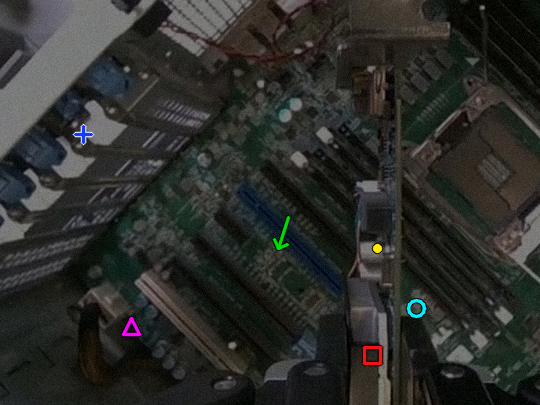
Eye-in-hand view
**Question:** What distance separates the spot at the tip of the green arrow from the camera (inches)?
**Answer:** 13.4

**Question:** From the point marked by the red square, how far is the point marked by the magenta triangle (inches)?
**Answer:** 10.0

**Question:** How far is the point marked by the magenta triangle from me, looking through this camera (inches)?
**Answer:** 14.2

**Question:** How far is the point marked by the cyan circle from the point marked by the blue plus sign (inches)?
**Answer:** 8.3

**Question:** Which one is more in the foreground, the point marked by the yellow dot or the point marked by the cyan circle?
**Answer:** point marked by the yellow dot

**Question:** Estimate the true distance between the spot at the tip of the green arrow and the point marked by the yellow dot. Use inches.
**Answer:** 7.4

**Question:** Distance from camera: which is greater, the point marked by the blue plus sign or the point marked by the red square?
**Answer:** point marked by the blue plus sign

